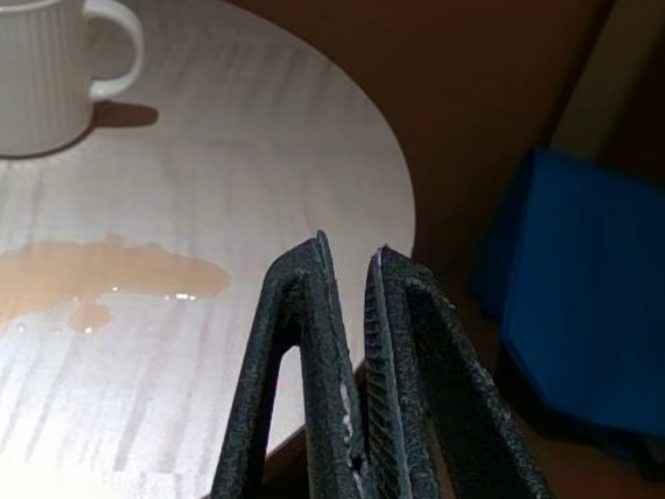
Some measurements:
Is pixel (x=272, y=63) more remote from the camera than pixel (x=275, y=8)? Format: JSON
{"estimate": false}

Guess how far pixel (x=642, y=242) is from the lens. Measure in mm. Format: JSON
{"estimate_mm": 845}

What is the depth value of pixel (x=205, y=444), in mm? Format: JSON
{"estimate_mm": 377}

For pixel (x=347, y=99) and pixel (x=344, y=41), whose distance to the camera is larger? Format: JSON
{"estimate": "pixel (x=344, y=41)"}

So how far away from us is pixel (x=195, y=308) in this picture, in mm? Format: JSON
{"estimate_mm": 450}

